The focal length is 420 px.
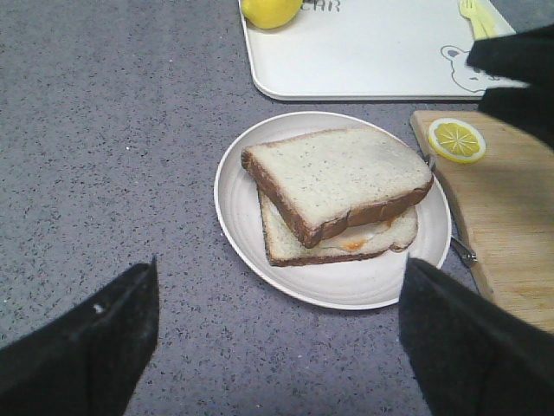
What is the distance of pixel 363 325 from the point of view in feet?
1.04

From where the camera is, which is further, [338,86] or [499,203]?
[338,86]

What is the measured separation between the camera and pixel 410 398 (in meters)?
0.29

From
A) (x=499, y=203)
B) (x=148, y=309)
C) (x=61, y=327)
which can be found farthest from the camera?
(x=499, y=203)

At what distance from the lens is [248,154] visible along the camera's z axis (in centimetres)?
34.2

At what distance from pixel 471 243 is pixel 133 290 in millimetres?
332

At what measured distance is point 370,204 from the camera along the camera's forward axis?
306 mm

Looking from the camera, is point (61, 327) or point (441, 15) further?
point (441, 15)

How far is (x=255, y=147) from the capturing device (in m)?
0.35

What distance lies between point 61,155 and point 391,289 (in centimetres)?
29.6

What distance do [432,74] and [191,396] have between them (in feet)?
1.43

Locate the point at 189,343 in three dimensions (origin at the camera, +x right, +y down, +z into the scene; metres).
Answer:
(-0.060, 0.105, 0.289)

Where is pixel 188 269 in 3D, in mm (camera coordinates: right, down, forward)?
(-68, 61, 322)

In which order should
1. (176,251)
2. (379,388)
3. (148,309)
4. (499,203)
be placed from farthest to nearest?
(499,203) > (176,251) > (379,388) > (148,309)

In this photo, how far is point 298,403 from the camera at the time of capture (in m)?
0.28

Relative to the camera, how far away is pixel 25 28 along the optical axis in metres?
0.47

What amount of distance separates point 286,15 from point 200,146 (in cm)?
21.6

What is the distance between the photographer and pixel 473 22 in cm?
59.1

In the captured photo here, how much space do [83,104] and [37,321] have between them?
0.693 feet

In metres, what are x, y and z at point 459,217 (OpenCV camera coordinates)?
(0.161, 0.025, 0.378)

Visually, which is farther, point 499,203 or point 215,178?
point 499,203

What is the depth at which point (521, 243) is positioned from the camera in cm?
36.5

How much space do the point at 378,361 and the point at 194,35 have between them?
0.40 m
